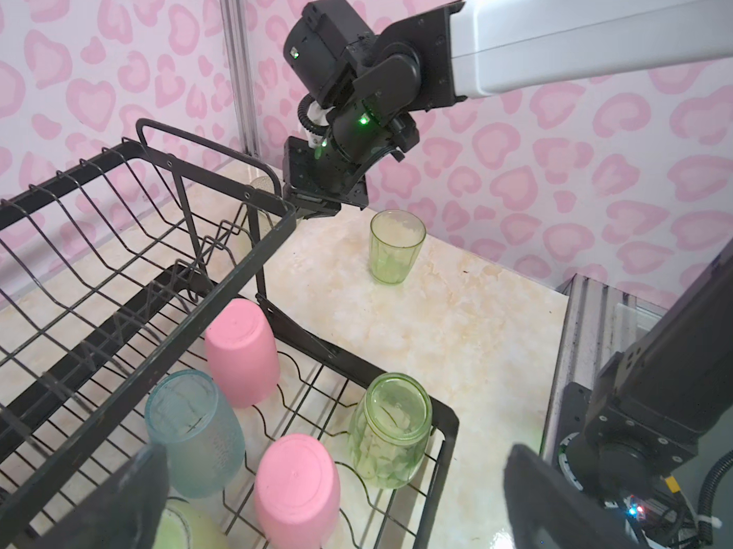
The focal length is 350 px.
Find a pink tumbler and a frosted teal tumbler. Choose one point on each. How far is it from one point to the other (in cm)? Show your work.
Pink tumbler: at (242, 359), depth ~ 34.9 cm
Frosted teal tumbler: at (190, 417), depth ~ 28.5 cm
Offset across the image ~ 3.9 cm
Depth offset = 34.9 - 28.5 = 6.4 cm
Straight-line distance = sqrt(offset across the image**2 + depth offset**2) = sqrt(3.9**2 + 6.4**2) = 7.5 cm
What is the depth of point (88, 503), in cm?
7.2
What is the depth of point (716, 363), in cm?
22.9
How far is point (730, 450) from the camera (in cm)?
39.6
